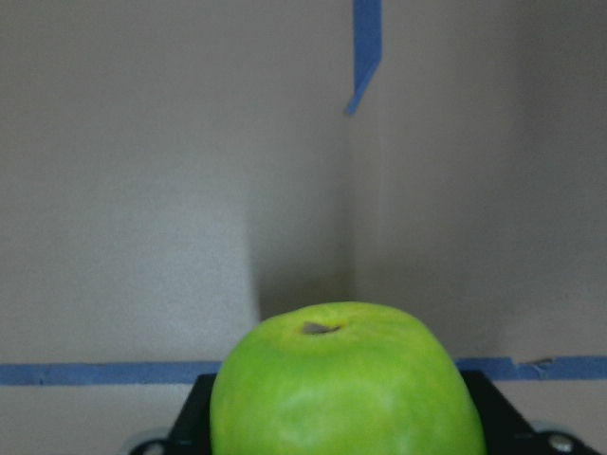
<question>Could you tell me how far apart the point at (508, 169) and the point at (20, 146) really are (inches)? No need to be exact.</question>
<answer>About 7 in.</answer>
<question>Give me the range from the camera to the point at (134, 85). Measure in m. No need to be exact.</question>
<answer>Estimated at 0.17 m.</answer>
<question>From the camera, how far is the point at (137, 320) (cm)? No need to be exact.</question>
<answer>It's roughly 18 cm from the lens.</answer>
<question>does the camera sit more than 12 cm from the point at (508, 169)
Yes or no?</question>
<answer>Yes</answer>
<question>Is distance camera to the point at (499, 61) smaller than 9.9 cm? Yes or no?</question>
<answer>No</answer>
